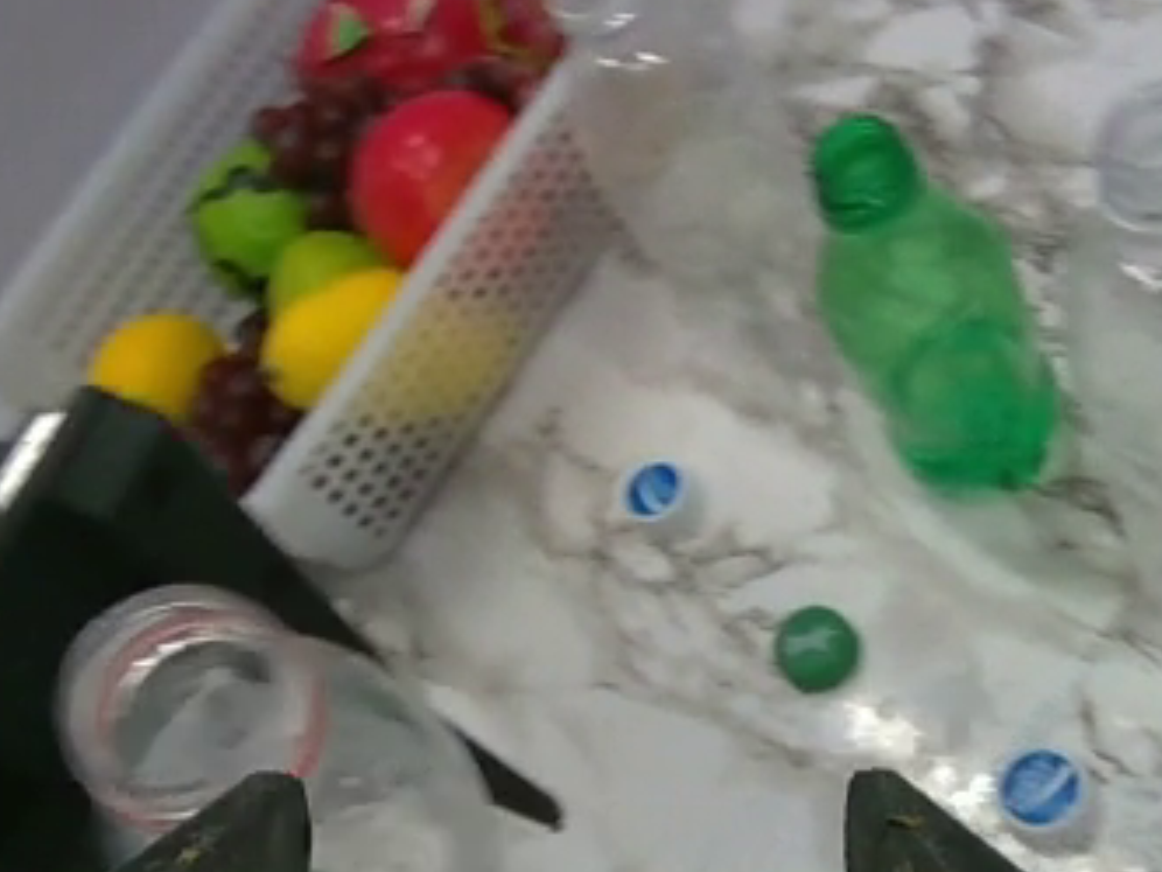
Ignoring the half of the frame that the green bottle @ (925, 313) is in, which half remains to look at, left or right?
left
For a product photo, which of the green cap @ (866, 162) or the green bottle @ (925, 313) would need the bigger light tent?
the green bottle
